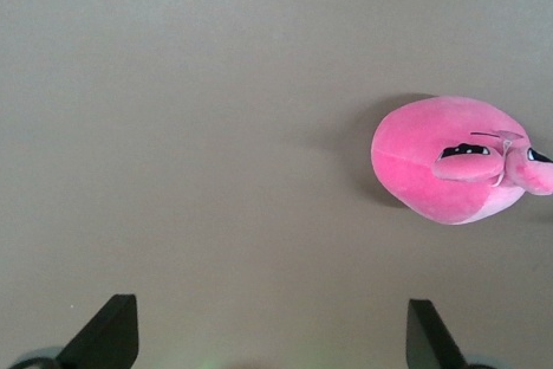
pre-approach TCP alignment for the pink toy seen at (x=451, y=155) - Right: 152 millimetres, then up: 37 millimetres
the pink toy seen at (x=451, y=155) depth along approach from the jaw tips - 274 millimetres
